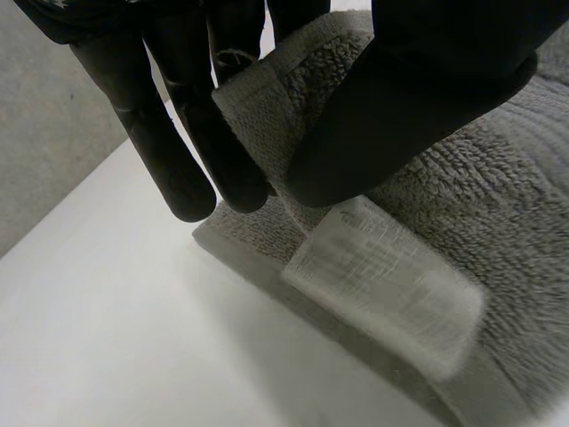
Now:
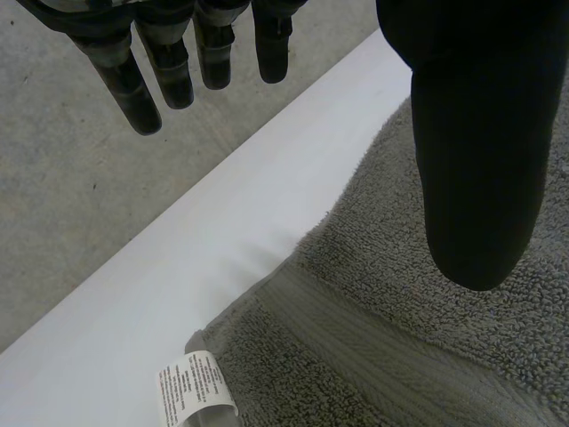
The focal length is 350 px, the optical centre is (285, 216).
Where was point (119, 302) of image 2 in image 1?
[117, 197]
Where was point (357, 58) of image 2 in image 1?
out of view
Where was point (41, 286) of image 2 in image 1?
[31, 195]
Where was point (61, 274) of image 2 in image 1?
[49, 184]
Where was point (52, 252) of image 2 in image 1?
[37, 162]
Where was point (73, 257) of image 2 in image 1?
[58, 168]
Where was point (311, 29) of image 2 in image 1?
out of view
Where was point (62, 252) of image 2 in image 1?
[47, 162]
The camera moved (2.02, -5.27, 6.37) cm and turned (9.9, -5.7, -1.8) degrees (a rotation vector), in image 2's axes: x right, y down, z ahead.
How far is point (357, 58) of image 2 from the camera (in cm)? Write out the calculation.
Same point in image 1: out of view, so can't triangulate
Depth ≈ 65.3 cm
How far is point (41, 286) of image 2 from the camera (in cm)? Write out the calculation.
Same point in image 1: (31, 195)
Lens distortion: small
With the camera's turn undone = (31, 195) rotated by (-9.9, 5.7, 1.8) degrees = (80, 248)
Parallax in x = 80 - 41 = 39 px
Pixels from centre = 80 - 285 = -205 px
Depth = (focal length * move right - pixels from centre * move ahead) / parallax = (350 * 2.02 - (-205) * 6.37) / 39 = (707 - (-1305.85)) / 39 = 2012.85 / 39 = 51.6 cm
